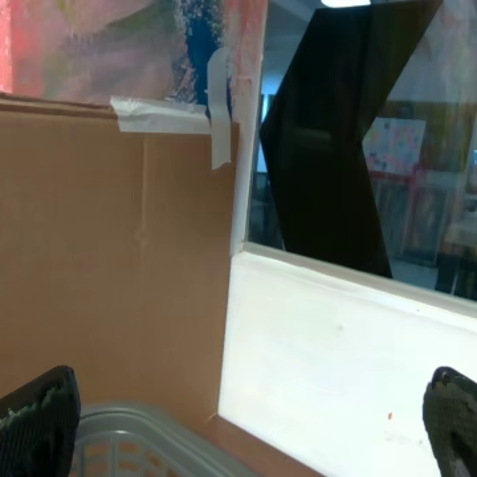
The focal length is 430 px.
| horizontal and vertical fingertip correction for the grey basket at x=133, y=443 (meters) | 0.128 left and 0.340 down |
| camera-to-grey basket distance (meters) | 0.474 |
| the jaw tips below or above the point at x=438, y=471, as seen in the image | above |
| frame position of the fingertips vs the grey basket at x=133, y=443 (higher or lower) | higher |
